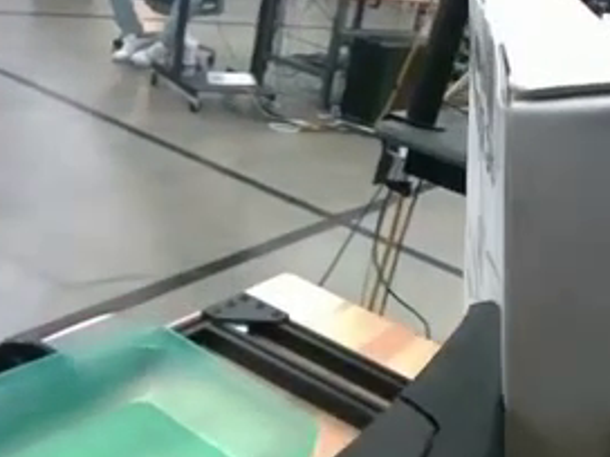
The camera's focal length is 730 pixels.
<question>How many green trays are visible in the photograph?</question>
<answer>One</answer>
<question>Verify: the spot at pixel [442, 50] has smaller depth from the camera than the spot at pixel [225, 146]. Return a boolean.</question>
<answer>true</answer>
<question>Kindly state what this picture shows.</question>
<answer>The picture shows a workspace with a green tray and a black frame on a wooden surface, a pale box-like object at the right, and a gray floor with dark lines behind them.</answer>
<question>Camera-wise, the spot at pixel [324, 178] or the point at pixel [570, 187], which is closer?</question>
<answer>the point at pixel [570, 187]</answer>
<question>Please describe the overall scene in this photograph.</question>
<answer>A translucent green tray sits at the lower left on a wooden surface fitted with a black metal frame, and a large white or gray box-like object stands along the right edge. Beyond them is a gray floor crossed by dark lines. Wheeled furniture, cables and part of a person's legs and shoes appear in the background.</answer>
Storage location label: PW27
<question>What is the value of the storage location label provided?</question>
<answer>PW27</answer>
